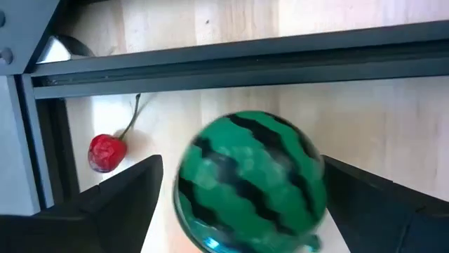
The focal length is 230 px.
**Question:** Reading this image like a line of Arabic text, which would you reach first, the green striped toy watermelon or the cherry at (105, 152)?
**Answer:** the green striped toy watermelon

**Question:** Turning the photo 90 degrees so its right edge becomes the bottom, would the cherry at (105, 152) be above or below the gripper?
**Answer:** above

**Question:** If a ripple spread out evenly in all directions from the camera, which object would it pass second, the cherry at (105, 152) or the green striped toy watermelon?
**Answer:** the cherry

